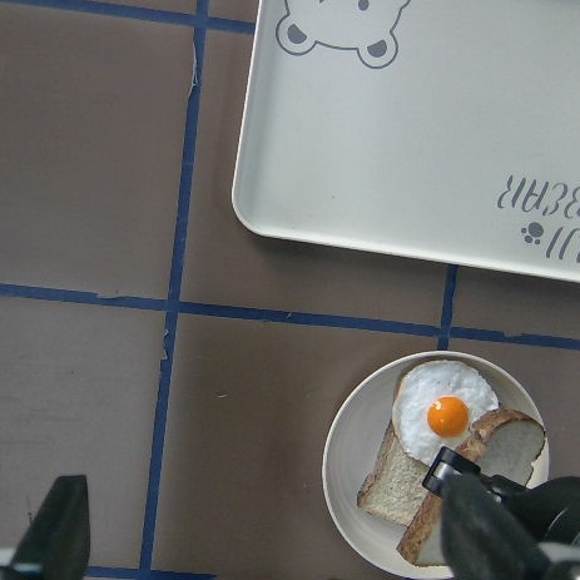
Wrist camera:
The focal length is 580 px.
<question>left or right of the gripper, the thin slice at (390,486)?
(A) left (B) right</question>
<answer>B</answer>
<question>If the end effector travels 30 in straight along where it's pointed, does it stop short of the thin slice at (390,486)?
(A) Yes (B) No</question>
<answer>B</answer>
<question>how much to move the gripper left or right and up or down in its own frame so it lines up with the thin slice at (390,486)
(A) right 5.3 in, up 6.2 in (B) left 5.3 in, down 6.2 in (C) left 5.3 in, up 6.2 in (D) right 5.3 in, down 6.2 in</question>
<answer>D</answer>
